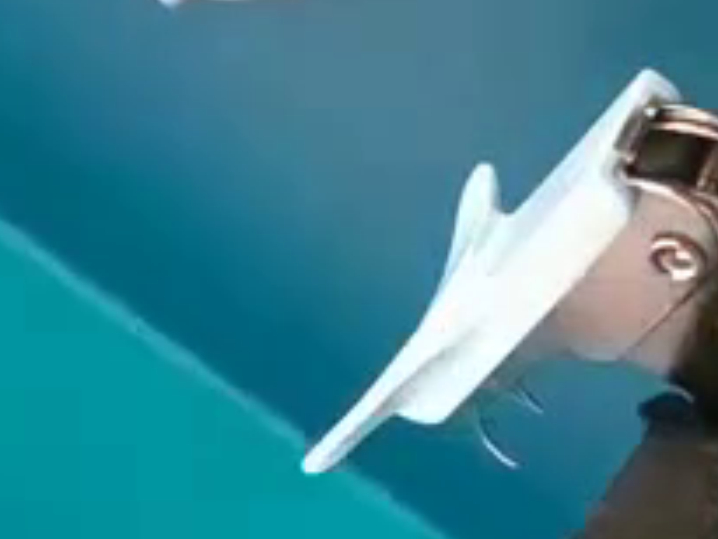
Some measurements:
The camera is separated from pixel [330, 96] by 16.9 cm.
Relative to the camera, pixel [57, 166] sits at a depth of 19.6 cm.
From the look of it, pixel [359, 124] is 16.9 cm from the camera.
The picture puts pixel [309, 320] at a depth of 19.2 cm.
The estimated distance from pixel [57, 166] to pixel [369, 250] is 5.2 cm.
